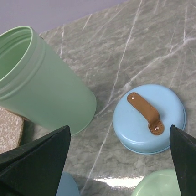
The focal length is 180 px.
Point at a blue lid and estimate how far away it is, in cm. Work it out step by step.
Pixel: (172, 118)
Endpoints: (125, 147), (171, 90)
Size in pixels = √((171 − 125)² + (147 − 90)²) = 73 px
Real size ≈ 10.7 cm
Depth = focal length × real size / size in pixels = 180 × 10.7 / 73 = 26.4 cm
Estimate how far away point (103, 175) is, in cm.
26.5
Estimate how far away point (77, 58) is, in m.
0.419
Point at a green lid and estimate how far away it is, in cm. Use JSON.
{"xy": [151, 193], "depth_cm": 20.8}
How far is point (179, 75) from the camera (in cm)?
29.7
